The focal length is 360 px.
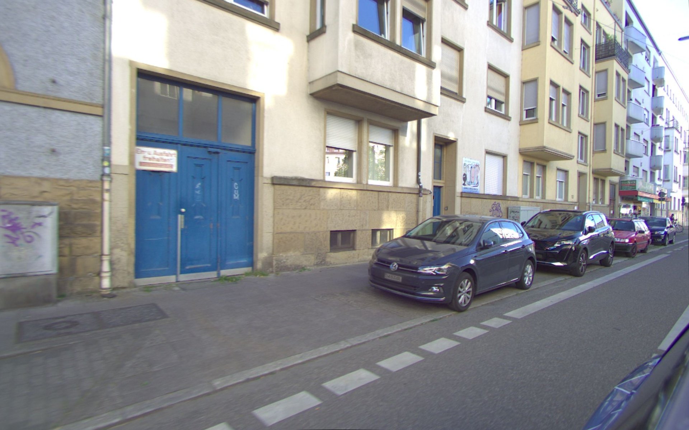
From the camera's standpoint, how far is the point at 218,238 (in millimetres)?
7165

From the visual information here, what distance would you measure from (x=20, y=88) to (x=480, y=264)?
728cm

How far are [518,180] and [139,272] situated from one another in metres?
14.7

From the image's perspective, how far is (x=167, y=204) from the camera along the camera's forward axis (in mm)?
6587

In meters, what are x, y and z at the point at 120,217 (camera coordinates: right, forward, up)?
(-3.64, 5.90, -0.10)

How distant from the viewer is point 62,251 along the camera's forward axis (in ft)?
17.5

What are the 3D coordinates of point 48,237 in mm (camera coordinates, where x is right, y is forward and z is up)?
(-4068, 4982, -360)

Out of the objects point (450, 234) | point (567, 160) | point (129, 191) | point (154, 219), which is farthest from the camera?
point (567, 160)

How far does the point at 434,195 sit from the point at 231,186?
683 cm

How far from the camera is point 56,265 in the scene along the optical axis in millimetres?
5043

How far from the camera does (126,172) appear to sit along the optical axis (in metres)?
5.94

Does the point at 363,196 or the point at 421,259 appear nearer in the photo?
the point at 421,259

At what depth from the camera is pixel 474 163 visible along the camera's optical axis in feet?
42.9

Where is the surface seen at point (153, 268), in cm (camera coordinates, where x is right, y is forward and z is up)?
(-337, 645, -101)

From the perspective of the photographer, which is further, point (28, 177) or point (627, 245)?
point (627, 245)

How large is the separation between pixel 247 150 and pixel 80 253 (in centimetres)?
343

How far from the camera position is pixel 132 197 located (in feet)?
19.7

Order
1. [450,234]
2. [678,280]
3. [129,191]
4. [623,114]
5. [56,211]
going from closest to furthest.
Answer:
[56,211] < [129,191] < [450,234] < [678,280] < [623,114]

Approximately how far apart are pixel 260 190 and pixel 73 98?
134 inches

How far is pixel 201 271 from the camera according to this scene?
698cm

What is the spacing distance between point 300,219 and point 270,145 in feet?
5.59

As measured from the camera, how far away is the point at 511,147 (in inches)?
589

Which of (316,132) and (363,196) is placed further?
(363,196)
